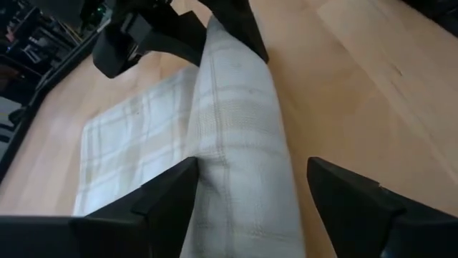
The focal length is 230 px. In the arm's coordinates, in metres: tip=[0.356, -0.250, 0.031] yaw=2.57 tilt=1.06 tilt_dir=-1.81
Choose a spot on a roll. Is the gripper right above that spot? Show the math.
Roll: at (236, 129)
Going straight down, the gripper lands at: (252, 171)
Offset right in the picture ~ -0.004 m
Offset up in the picture ~ 0.023 m
Picture right, in the arm's axes = (cos(yaw), sin(yaw)) = (cos(2.57), sin(2.57)) = (-0.841, 0.541)
Picture up, in the arm's axes = (-sin(yaw), cos(yaw)) = (-0.541, -0.841)
Move = offset right * picture right + offset up * picture up = -0.004 * (-0.841, 0.541) + 0.023 * (-0.541, -0.841) = (-0.009, -0.022) m
Goal = tip + move = (0.356, -0.250) + (-0.009, -0.022) = (0.347, -0.272) m
Length of the move = sqrt((-0.009)**2 + (-0.022)**2) = 0.024 m
Lined up (within 0.02 m)? 0.024 >= 0.02, so no
